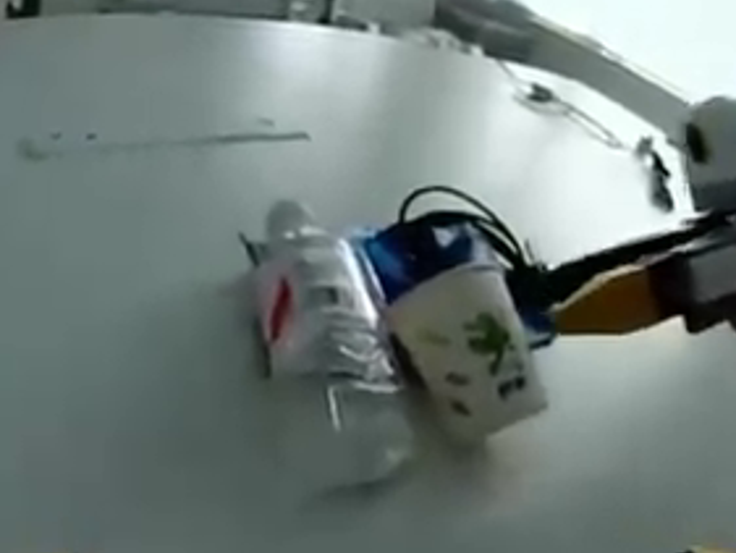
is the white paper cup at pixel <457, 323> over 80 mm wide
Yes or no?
No.
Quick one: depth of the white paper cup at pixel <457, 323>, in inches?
From the lens, the white paper cup at pixel <457, 323> is about 10.6 in away.
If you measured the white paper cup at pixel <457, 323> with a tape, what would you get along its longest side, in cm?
Measured end to end, the white paper cup at pixel <457, 323> is approximately 8.0 cm.
